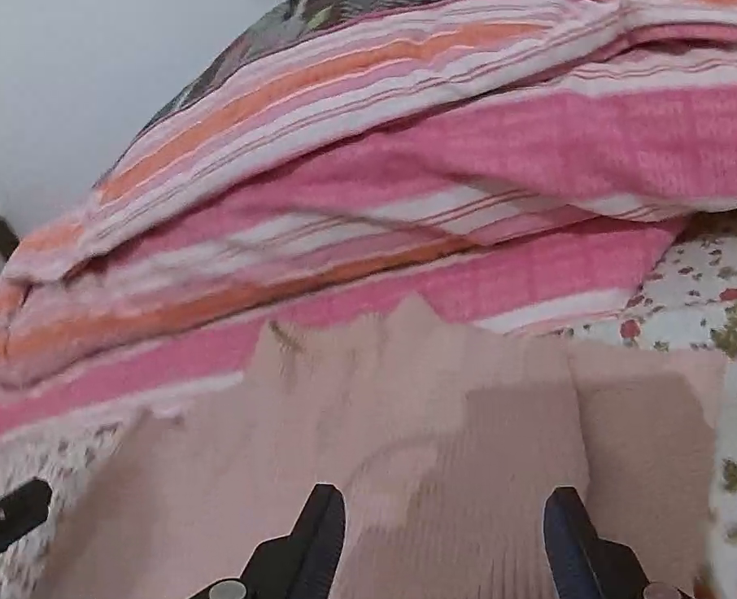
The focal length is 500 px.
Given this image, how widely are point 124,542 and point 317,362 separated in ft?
0.58

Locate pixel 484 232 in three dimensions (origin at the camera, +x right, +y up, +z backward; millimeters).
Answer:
(77, 46, -332)

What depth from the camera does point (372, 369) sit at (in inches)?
11.95

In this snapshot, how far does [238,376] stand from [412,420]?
0.20m

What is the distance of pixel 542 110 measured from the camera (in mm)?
276

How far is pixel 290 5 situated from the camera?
0.47 m

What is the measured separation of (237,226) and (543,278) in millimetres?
239

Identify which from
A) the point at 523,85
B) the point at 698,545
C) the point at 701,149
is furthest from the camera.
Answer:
the point at 523,85

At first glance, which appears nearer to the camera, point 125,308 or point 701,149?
point 701,149

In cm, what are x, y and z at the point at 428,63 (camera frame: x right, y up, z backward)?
(3.5, 16.2, -31.5)

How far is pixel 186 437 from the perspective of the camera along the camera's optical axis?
33.5cm

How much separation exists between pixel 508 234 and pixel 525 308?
0.06m

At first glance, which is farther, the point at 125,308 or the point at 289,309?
the point at 125,308

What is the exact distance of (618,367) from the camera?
0.746 feet

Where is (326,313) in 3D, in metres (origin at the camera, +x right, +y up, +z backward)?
(-0.033, -0.011, -0.393)

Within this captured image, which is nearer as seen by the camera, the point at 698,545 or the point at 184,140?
the point at 698,545

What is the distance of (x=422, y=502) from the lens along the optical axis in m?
0.20

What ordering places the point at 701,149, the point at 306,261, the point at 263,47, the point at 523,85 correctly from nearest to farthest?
the point at 701,149
the point at 523,85
the point at 306,261
the point at 263,47

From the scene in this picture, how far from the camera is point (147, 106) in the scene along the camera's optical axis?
0.72 m

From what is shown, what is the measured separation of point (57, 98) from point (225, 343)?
29.18 inches

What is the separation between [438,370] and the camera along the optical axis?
27.5 centimetres

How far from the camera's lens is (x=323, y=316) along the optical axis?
393 mm

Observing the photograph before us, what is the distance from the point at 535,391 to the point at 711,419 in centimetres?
8.6
